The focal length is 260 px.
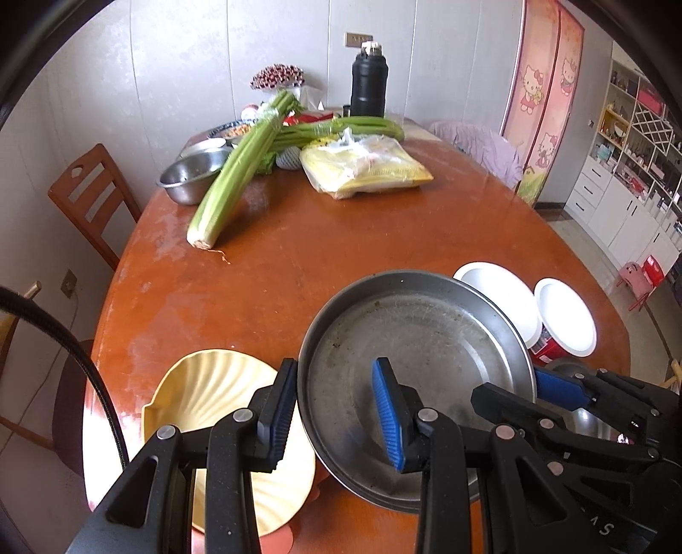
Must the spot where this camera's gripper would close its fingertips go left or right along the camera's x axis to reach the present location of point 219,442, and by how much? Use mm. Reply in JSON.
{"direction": "left", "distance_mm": 35}

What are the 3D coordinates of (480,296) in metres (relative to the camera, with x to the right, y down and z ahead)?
(0.091, -0.001, 0.151)

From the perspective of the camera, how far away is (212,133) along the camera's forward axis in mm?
558

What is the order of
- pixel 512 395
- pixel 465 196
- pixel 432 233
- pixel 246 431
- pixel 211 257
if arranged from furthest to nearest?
pixel 465 196 → pixel 432 233 → pixel 211 257 → pixel 512 395 → pixel 246 431

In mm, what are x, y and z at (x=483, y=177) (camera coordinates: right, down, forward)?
(360, -300, 528)

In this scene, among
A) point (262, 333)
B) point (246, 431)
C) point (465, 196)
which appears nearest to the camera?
point (246, 431)

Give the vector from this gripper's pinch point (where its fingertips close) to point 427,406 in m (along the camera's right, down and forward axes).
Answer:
(0.051, 0.026, 0.002)

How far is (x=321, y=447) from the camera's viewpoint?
0.356 ft

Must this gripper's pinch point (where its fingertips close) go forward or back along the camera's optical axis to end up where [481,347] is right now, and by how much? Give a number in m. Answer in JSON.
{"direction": "forward", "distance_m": 0.019}

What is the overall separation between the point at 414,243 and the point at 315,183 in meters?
0.192

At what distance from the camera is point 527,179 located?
1572 millimetres

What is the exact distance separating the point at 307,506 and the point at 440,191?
0.524 metres

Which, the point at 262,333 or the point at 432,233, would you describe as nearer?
the point at 262,333

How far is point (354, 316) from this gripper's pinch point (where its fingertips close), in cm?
3.5

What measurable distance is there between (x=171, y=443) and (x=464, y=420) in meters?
0.144

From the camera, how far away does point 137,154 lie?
0.744 m

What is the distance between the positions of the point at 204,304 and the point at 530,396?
0.317 meters

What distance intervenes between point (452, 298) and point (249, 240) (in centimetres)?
28.4

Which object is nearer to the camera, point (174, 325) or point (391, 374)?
point (391, 374)

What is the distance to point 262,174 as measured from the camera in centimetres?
47.3

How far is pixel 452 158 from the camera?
0.587 meters

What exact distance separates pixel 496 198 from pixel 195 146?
703 mm

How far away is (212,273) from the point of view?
12.12 inches

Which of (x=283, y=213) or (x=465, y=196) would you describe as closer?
(x=283, y=213)

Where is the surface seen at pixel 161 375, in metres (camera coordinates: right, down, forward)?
(-0.185, 0.081, 0.220)

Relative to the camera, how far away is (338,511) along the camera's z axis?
15.6 cm

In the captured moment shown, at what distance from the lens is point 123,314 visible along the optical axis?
264 millimetres
